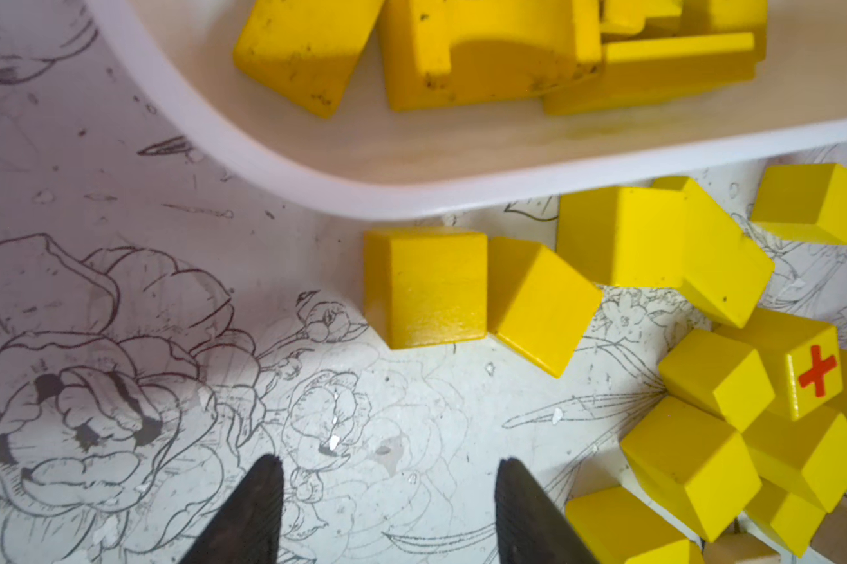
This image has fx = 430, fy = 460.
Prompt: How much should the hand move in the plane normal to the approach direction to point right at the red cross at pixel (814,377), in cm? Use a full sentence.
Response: To line the gripper up with the red cross at pixel (814,377) in its own frame, it should move 16.3 cm right and 3.3 cm down.

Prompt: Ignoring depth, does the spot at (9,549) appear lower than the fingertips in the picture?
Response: Yes.

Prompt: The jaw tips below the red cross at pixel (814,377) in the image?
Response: Yes.

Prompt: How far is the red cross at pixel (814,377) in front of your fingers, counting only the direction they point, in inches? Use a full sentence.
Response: To be level with the red cross at pixel (814,377), the gripper must still advance 2.5 in.

